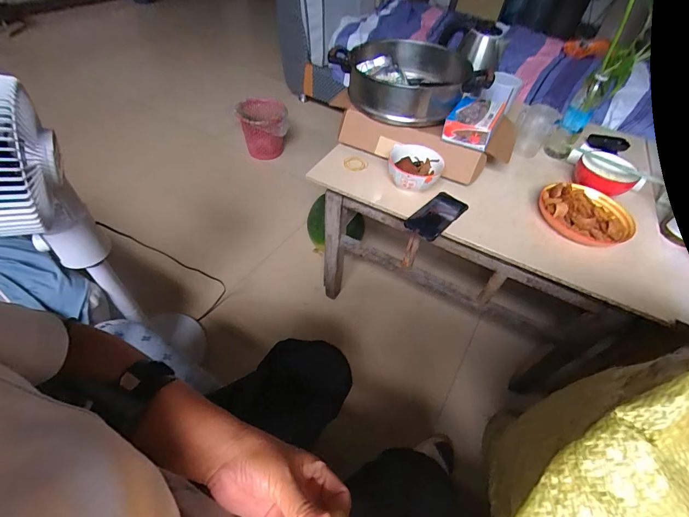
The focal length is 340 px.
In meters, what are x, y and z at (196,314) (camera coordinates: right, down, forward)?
(-0.512, 0.192, 1.172)

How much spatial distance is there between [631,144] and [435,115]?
716 mm

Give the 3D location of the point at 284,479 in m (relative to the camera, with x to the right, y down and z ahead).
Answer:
(-0.050, 0.184, 0.283)

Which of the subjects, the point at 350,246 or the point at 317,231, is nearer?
the point at 350,246

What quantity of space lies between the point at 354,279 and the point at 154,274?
706mm

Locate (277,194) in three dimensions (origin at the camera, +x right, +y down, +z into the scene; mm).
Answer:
(-336, -317, 1690)

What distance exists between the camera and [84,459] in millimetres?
203

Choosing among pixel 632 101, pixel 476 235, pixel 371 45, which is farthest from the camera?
pixel 632 101

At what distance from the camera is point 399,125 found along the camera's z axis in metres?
0.86

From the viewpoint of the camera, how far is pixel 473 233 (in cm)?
76.2

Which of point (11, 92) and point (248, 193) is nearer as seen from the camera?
point (11, 92)

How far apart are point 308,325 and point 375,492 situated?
0.74 meters

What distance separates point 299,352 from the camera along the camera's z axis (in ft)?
1.99

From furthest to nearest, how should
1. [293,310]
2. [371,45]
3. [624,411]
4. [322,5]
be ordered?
[322,5] > [293,310] > [371,45] > [624,411]

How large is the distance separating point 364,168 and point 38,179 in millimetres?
647

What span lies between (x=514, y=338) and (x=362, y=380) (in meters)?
0.57

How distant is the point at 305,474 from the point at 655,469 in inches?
10.11

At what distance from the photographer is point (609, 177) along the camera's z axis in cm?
88.0

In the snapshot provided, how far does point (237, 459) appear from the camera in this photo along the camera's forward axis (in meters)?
0.30

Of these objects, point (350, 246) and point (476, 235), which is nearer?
point (476, 235)

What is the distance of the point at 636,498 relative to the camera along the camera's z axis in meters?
0.15

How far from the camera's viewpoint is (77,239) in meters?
0.62

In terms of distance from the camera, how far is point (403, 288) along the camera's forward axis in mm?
1233
